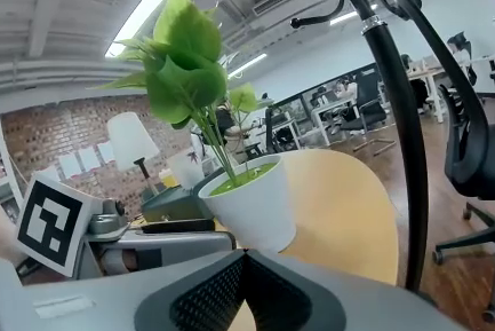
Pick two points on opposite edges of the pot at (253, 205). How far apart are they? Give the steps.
True size: about 7.7 cm
Edges: (215, 215), (291, 200)
Apparent size = sqrt((291 - 215)^2 + (215 - 200)^2) = 77 px
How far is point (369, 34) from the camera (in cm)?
21.8
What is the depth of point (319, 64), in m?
4.21
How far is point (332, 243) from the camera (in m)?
0.17
